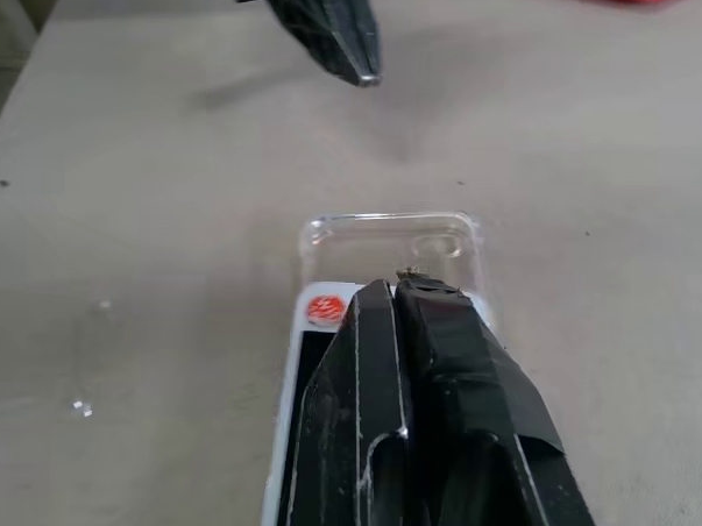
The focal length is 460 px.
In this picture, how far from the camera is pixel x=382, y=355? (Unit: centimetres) 6.8cm, roughly.
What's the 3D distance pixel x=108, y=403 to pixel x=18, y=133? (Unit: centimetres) That's roughly 13.9cm.
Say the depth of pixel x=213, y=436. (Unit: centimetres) Around 12.5cm.
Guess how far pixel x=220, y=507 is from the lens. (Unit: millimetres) It's about 115mm away.
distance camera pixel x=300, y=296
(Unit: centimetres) The depth is 13.8cm.
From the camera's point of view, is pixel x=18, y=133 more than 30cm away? No.
